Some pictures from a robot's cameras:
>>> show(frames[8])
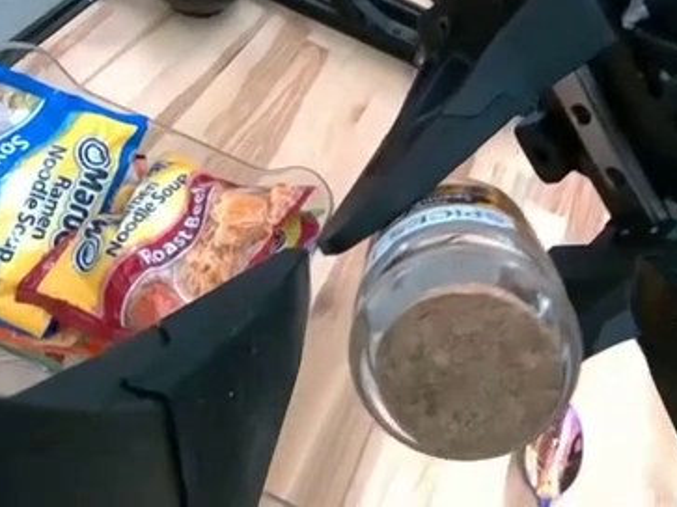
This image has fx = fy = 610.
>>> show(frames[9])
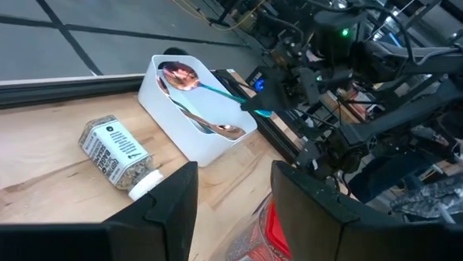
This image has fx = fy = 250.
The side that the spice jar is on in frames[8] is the right.
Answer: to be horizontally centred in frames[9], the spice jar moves right.
